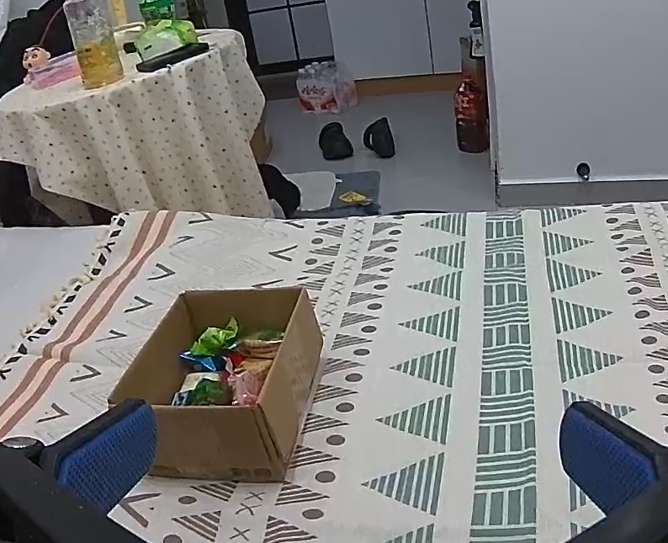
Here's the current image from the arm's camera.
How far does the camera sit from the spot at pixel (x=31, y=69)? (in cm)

126.4

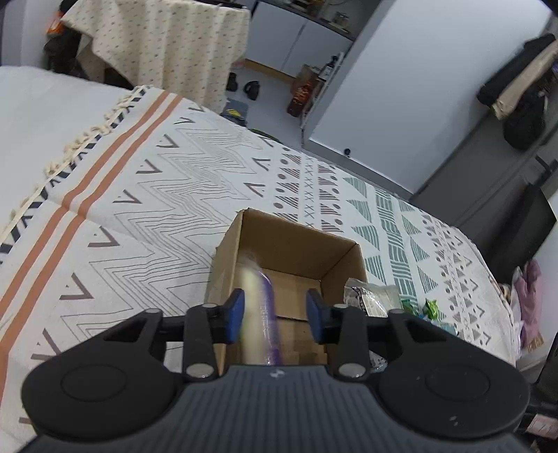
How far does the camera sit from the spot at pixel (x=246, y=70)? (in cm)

213.6

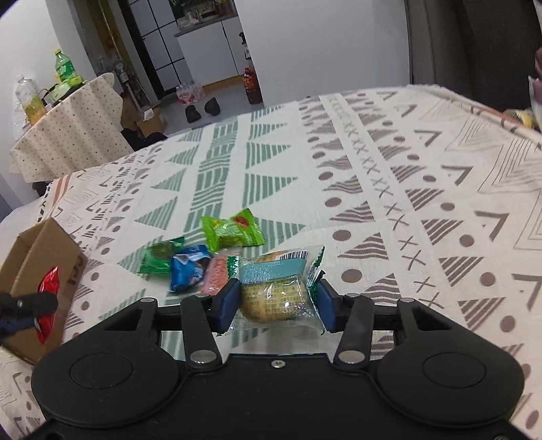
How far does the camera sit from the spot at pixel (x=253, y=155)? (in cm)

38.6

